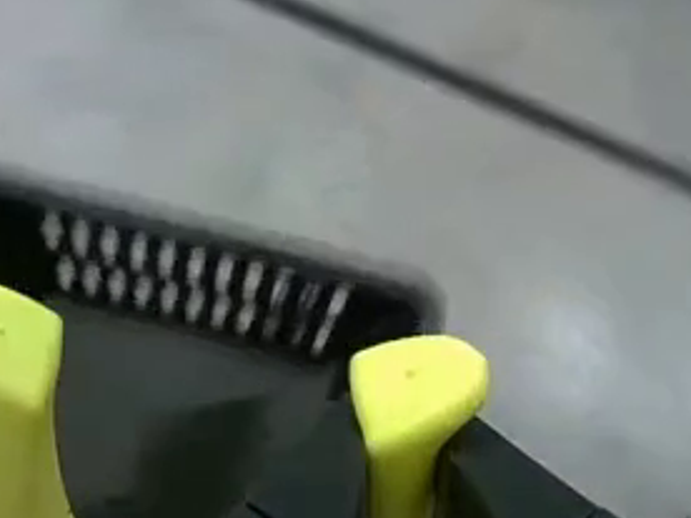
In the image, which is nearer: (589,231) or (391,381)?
(391,381)

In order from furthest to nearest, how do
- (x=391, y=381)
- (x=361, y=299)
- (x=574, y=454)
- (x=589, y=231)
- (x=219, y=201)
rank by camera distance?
(x=589, y=231) > (x=219, y=201) > (x=574, y=454) > (x=361, y=299) > (x=391, y=381)

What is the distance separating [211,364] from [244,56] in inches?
60.86

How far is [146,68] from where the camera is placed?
163.9 centimetres

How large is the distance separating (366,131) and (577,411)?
689 mm

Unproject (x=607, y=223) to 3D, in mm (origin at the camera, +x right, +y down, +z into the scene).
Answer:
(533, -70, 1685)

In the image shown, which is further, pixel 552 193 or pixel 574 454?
pixel 552 193

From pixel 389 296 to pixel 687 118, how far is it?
6.182 ft

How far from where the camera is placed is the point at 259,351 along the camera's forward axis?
10.34 inches

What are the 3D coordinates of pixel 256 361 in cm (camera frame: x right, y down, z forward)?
(-2.9, 3.4, 26.1)

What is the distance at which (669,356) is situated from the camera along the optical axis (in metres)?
1.526

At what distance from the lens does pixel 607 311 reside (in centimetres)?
155.6

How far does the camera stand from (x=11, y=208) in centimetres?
21.4

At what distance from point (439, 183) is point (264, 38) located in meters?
0.504

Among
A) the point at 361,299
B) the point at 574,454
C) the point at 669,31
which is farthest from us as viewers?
the point at 669,31

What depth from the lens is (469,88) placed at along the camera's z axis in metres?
1.824

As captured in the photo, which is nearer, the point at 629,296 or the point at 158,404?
the point at 158,404

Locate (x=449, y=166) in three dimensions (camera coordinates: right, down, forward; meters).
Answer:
(0.210, -0.187, 1.675)

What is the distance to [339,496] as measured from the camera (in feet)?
0.246

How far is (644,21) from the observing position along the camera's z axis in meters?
2.103

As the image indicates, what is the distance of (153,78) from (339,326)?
4.857ft

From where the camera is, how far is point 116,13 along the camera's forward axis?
171.3cm

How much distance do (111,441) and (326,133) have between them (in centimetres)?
144.2
